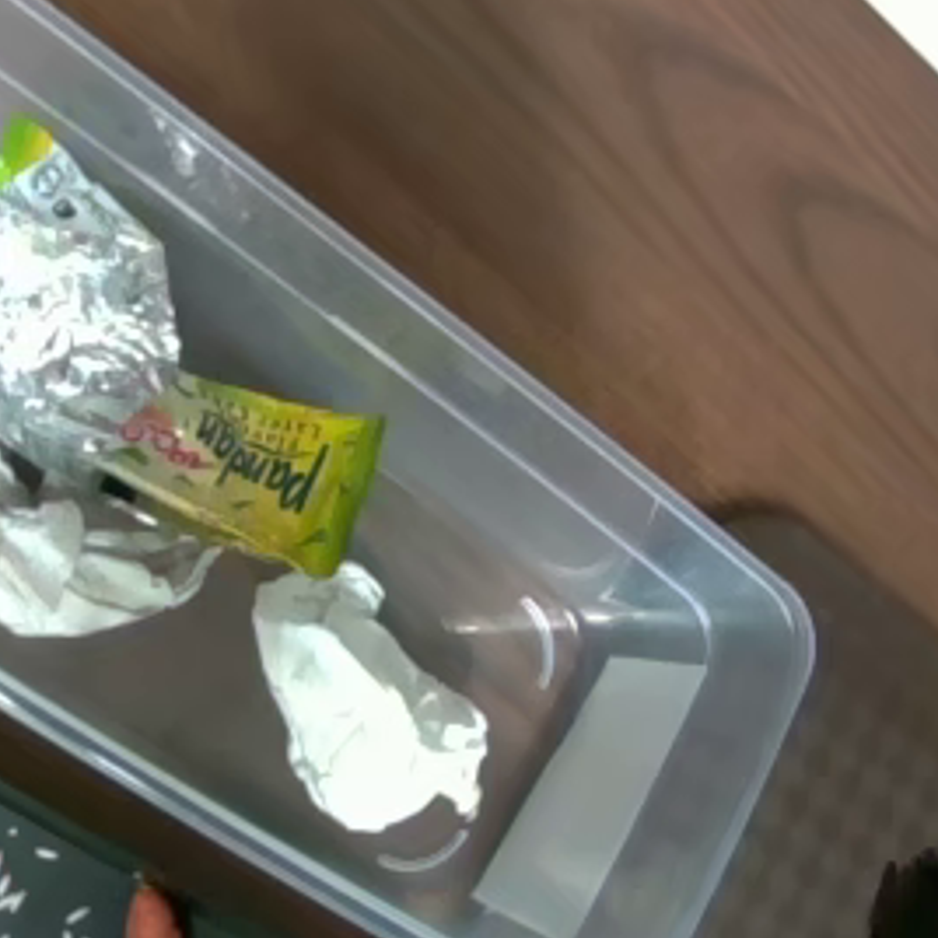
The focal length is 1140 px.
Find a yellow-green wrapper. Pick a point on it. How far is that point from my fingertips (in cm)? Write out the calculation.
Where the fingertips would meet: at (328, 916), depth ≈ 9.5 cm
Yellow-green wrapper: at (250, 463), depth ≈ 32.1 cm
Ahead = object depth − fingertip depth = 32.1 − 9.5 = 22.6 cm
Right of the fingertips ≈ -2.4 cm
Down from the fingertips ≈ -4.8 cm
Straight-line distance = √(ahead² + right² + down²) = √(22.6² + (-2.4)² + (-4.8)²) = 23.2 cm
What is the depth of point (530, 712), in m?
0.385
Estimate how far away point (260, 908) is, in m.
0.349
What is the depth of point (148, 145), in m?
0.279
